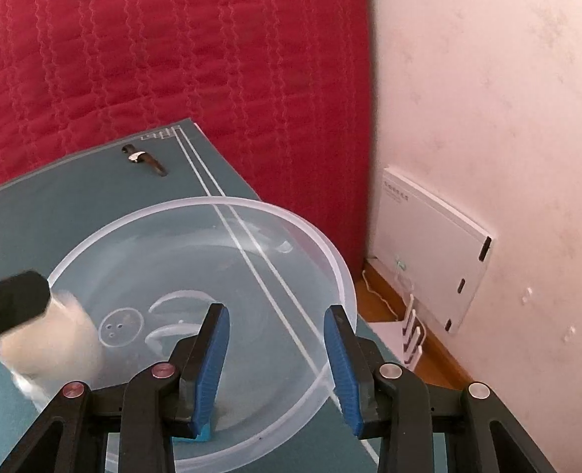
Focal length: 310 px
Is it the white flat box near column 432, row 253 or the surface at column 279, row 324 that's closer to the camera? The surface at column 279, row 324.
Estimate the camera's range to the surface at column 303, row 135. [m] 0.758 m.
Which has the larger depth value, the surface at column 153, row 251 or the surface at column 499, row 81? The surface at column 499, row 81.
